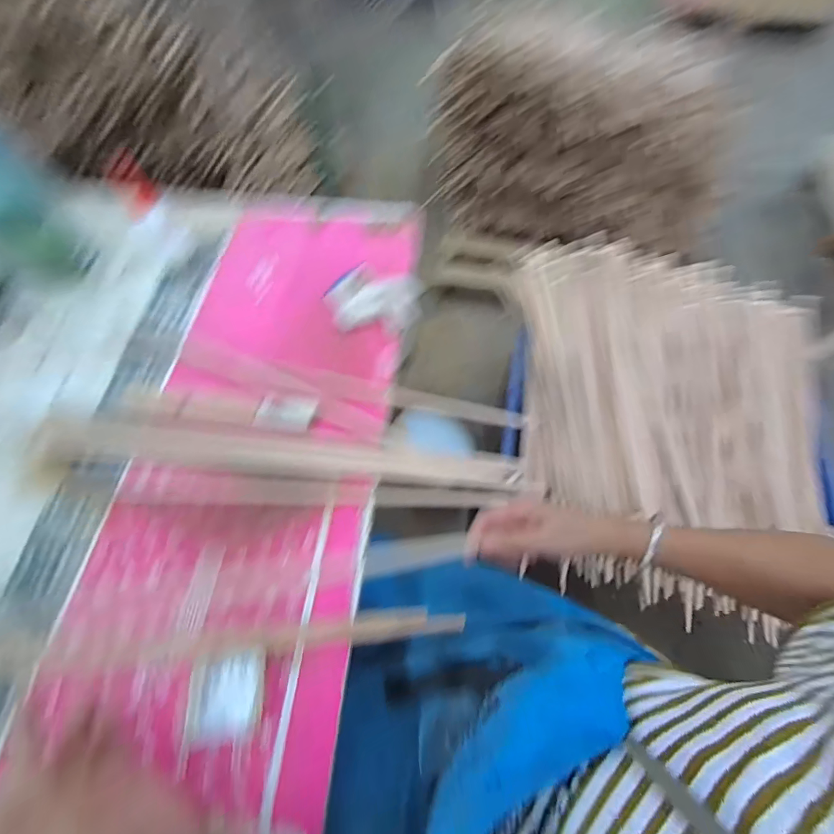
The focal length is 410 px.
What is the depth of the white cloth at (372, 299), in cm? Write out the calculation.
Opposite edges: (324, 299), (419, 299)
True span ≈ 15.8 cm
Apparent span = 419 - 324 = 95 px
Depth = focal length * true span / apparent span = 410 * 15.8 / 95 = 68.2 cm
